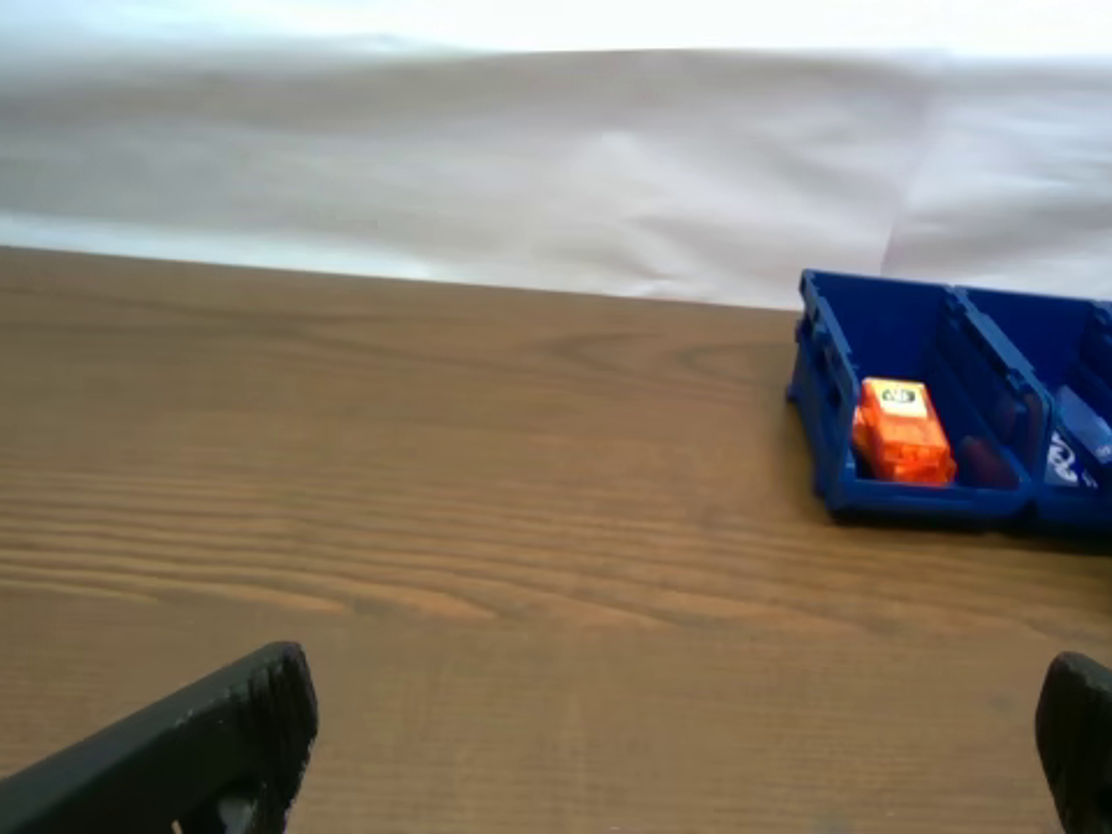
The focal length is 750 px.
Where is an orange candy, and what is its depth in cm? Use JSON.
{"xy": [900, 439], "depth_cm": 38.9}
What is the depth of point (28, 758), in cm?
25.0
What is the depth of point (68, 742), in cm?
25.6
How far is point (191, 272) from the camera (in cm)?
58.6
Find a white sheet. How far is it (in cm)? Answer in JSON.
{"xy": [626, 149], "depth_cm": 55.8}
